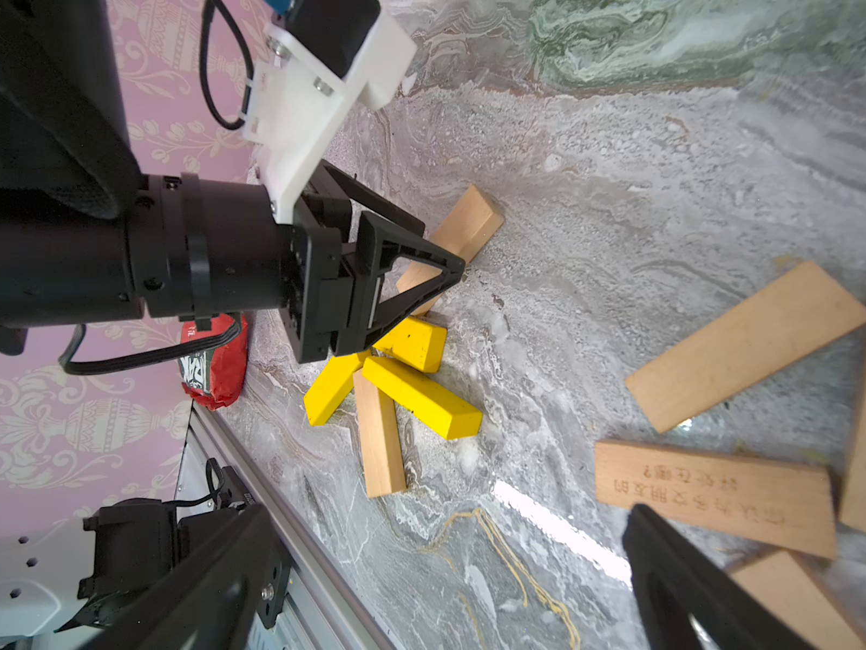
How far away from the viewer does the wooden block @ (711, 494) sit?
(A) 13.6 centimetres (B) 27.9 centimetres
(A) 13.6 centimetres
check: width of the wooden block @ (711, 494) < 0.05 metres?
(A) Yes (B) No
(A) Yes
